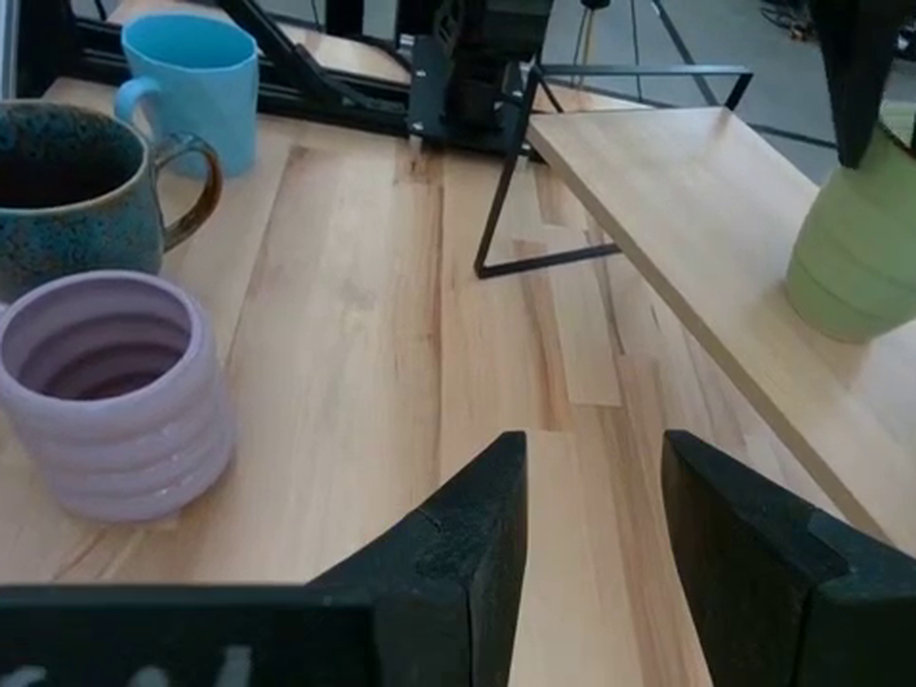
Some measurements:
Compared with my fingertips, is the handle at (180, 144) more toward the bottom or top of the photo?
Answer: top
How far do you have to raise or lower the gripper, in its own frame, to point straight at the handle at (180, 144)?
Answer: 0.041 m up
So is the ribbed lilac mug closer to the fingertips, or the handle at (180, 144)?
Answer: ribbed lilac mug
